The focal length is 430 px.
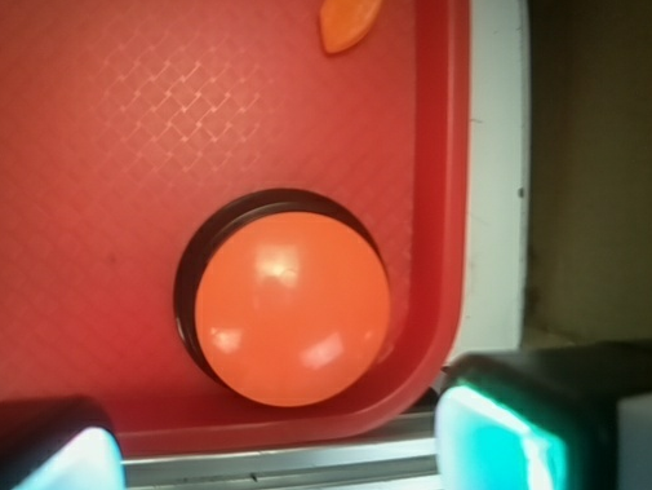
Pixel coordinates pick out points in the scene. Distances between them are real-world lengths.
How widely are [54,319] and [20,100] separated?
0.273 ft

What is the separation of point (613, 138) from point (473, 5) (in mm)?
83

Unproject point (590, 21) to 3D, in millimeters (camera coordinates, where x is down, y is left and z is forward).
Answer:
(-95, -112, 182)

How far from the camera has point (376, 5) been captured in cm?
15.7

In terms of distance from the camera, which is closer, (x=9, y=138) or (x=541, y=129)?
(x=9, y=138)

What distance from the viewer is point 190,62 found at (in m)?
0.159

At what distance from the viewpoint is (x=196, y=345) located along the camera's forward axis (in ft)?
0.465

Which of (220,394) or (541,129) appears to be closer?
(220,394)

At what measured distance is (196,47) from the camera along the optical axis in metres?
0.159

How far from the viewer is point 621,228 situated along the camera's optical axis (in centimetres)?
17.9

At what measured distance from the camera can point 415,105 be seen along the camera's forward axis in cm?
18.3

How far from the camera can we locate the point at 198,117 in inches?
6.34

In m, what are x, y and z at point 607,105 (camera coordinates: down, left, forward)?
(-0.058, -0.117, 0.180)

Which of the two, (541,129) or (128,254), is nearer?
(128,254)

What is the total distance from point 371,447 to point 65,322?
5.31 inches

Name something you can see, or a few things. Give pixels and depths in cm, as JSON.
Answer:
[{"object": "red tray", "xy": [88, 148], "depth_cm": 15.1}]

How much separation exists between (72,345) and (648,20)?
0.256m

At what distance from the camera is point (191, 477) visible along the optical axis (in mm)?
164
